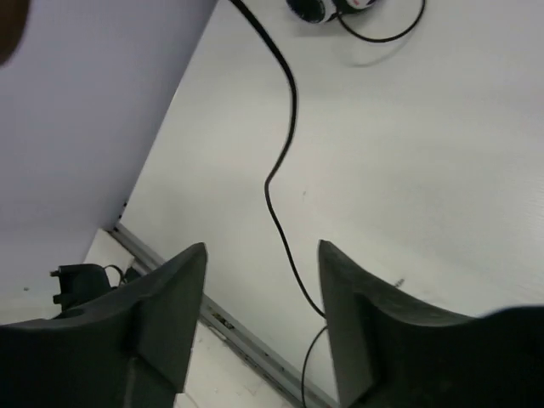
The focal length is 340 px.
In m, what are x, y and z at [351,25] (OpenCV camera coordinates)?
(0.109, -0.253, 0.467)

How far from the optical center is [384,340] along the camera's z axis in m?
0.062

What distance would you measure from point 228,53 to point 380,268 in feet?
1.651

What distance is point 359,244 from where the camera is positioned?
1.212ft

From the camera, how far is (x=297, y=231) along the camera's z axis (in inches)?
16.79

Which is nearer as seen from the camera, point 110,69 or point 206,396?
point 206,396

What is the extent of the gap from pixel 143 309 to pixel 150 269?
557 mm

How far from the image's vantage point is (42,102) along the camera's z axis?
0.621 metres

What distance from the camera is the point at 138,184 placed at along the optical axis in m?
0.716

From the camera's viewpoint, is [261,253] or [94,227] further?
[94,227]

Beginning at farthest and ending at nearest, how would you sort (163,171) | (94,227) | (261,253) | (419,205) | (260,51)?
(94,227) > (163,171) > (260,51) > (261,253) > (419,205)

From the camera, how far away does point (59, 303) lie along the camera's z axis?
0.435m

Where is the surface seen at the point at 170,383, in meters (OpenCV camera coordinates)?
(-0.030, 0.052, 0.098)

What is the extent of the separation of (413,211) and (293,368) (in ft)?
0.712

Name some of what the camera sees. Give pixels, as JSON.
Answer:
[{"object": "cable", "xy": [290, 137]}]

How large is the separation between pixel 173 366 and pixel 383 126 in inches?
14.19

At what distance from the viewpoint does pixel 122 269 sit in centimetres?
65.3

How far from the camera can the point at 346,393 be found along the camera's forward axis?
3.83 inches
